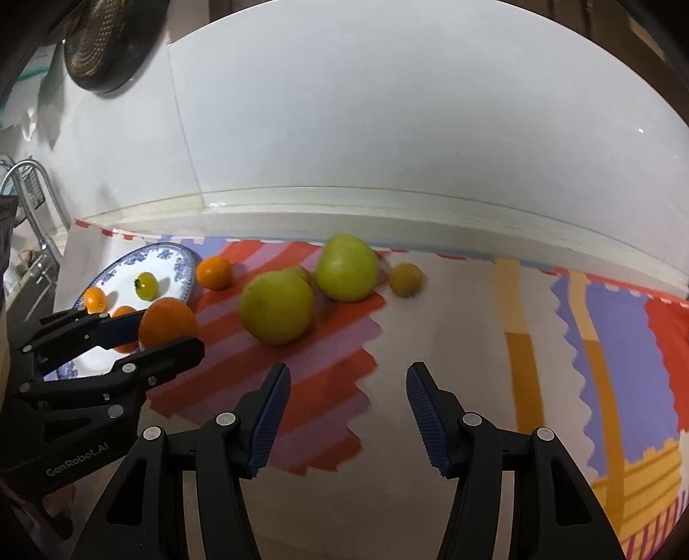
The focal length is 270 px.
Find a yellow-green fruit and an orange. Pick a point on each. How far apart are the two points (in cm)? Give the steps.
Yellow-green fruit: at (276, 304), depth ≈ 15.7 cm
Orange: at (168, 319), depth ≈ 12.4 cm
Gap in the image plane ≈ 5.8 cm
Depth gap = 15.7 − 12.4 = 3.3 cm
Total distance = √(gap in the image plane² + depth gap²) = √(5.8² + 3.3²) = 6.7 cm
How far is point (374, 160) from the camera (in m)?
0.20
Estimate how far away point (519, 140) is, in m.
0.15
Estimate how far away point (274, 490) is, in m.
0.12
